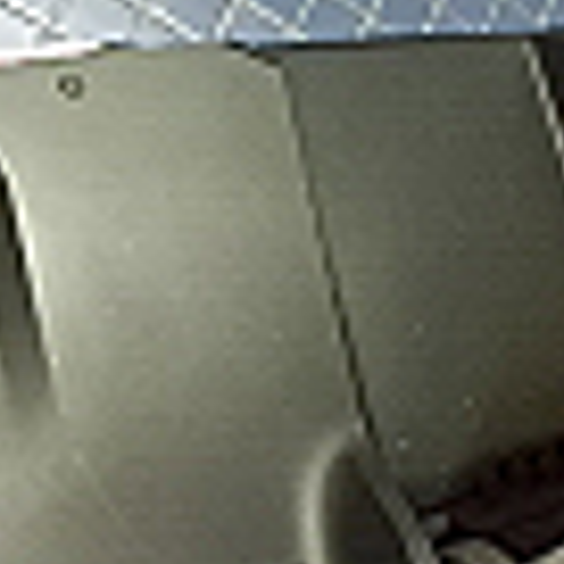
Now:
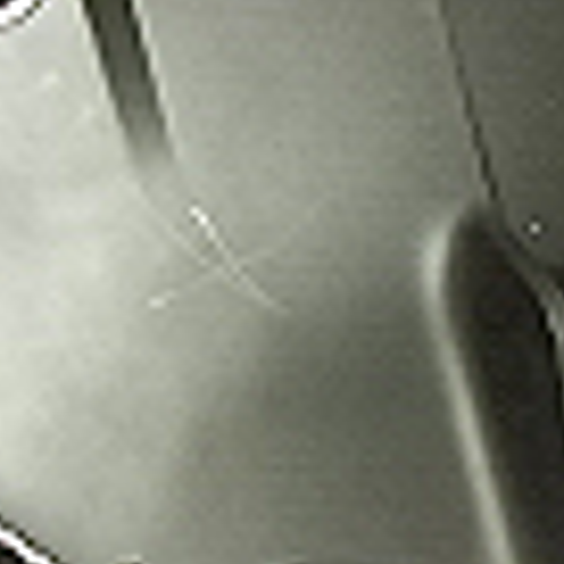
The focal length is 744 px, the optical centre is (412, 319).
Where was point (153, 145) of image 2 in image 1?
[36, 392]
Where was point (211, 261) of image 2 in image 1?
[87, 504]
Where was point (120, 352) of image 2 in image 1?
out of view
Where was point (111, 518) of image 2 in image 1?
out of view
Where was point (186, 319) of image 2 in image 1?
out of view
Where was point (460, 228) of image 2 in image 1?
[335, 461]
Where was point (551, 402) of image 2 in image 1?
out of view
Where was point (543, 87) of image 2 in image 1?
[415, 307]
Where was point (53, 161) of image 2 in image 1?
out of view
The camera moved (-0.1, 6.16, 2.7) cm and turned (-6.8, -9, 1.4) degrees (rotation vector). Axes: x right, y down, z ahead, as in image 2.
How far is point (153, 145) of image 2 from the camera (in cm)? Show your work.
Match in image 1: (36, 392)
Lens distortion: small
With the camera's turn undone = (36, 392) rotated by (6.8, 9, -1.4) degrees = (175, 309)
Parallax in y = 309 - 145 = 164 px
Pixels from centre = 309 - 319 = -10 px
Depth = (focal length × move down - pixels from centre × move ahead) / parallax = (744 × 6.16 - (-10) × 2.7) / 164 = (4583.04 - (-27)) / 164 = 4610.04 / 164 = 28.1 cm
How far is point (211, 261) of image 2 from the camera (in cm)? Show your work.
Match in image 1: (87, 504)
Lens distortion: small
With the camera's turn undone = (87, 504) rotated by (6.8, 9, -1.4) degrees = (227, 411)
Parallax in y = 411 - 261 = 150 px
Pixels from centre = 411 - 319 = 92 px
Depth = (focal length × move down - pixels from centre × move ahead) / parallax = (744 × 6.16 - 92 × 2.7) / 150 = (4583.04 - 248.4) / 150 = 4334.64 / 150 = 28.9 cm
